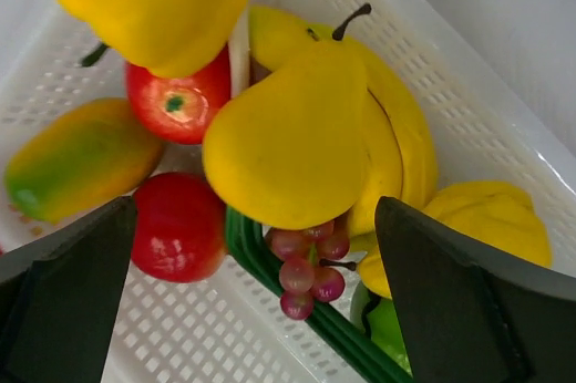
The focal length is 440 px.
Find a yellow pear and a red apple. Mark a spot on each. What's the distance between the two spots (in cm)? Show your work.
Yellow pear: pixel (285, 162), depth ≈ 18.1 cm
Red apple: pixel (180, 235), depth ≈ 26.7 cm
Offset across the image ≈ 7.6 cm
Depth offset = 26.7 - 18.1 = 8.6 cm
Total distance = √(offset across the image² + depth offset²) = √(7.6² + 8.6²) = 11.5 cm
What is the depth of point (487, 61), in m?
0.266
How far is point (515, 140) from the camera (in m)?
0.183
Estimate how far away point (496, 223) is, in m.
0.196
